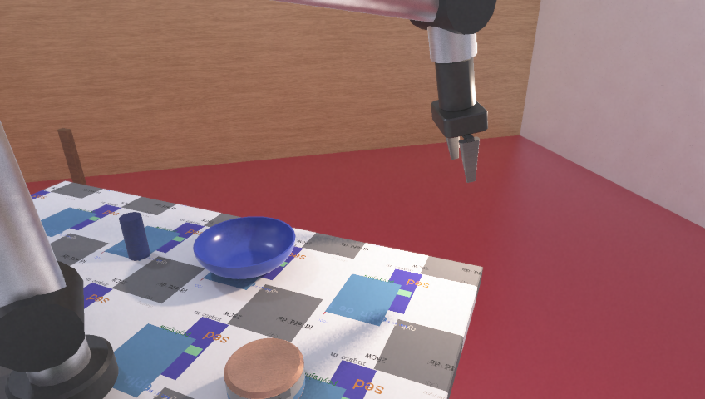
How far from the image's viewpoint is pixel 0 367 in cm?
53.1

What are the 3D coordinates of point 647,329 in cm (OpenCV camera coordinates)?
(112.7, 49.8, 173.8)

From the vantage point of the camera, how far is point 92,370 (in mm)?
481

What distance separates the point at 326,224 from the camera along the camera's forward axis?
8.270 ft

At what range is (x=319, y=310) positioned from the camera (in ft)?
2.033

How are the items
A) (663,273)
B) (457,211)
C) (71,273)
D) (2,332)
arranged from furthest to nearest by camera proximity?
(457,211), (663,273), (71,273), (2,332)

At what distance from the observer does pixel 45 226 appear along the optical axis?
2.763 feet

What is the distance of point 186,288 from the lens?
26.30 inches

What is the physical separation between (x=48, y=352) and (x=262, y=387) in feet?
0.676

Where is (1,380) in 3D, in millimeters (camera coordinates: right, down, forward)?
(-398, 205, 515)

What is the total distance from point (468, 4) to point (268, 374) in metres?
0.466

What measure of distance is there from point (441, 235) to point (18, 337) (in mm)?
2126

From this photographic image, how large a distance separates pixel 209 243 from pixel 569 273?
6.018ft

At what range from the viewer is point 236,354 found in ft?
1.640

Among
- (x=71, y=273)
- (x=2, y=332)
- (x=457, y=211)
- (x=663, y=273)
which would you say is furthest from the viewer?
(x=457, y=211)

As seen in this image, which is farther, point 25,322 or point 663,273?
point 663,273

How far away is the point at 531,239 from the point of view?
92.47 inches

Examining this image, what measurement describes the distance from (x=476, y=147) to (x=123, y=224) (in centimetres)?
54.3

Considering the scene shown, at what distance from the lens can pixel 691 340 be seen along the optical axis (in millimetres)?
1684

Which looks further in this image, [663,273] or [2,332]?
[663,273]

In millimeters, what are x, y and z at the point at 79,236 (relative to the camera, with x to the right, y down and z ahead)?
(-485, 66, 808)

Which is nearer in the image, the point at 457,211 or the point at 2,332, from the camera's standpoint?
the point at 2,332

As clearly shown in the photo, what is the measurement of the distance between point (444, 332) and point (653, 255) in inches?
83.20
